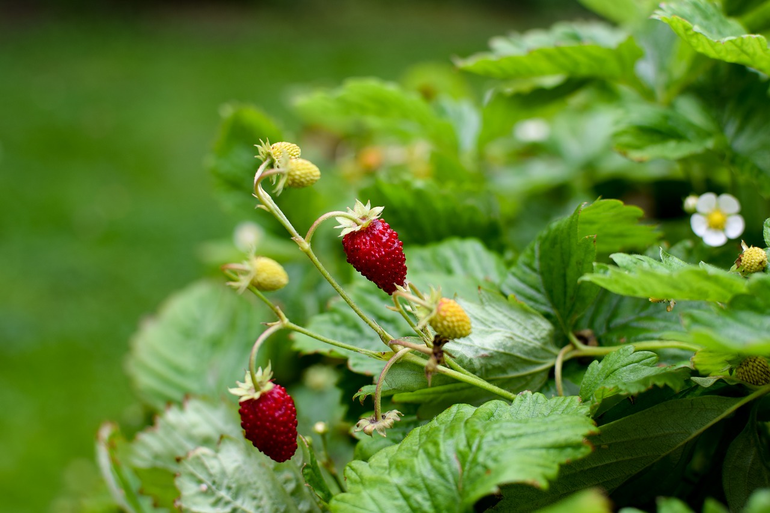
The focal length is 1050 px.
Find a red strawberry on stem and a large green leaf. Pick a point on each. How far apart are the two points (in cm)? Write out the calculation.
Red strawberry on stem: at (267, 415), depth ≈ 22.3 cm
Large green leaf: at (627, 449), depth ≈ 22.5 cm
Difference across the image ≈ 7.7 cm
Depth difference = 22.5 - 22.3 = 0.2 cm
Straight-line distance = √(difference across the image² + depth difference²) = √(7.7² + 0.2²) = 7.7 cm
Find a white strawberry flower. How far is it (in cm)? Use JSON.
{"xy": [717, 219], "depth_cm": 27.6}
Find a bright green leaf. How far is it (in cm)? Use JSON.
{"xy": [462, 460], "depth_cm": 20.7}
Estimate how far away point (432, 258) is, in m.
0.279
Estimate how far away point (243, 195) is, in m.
0.332
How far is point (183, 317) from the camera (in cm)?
35.3
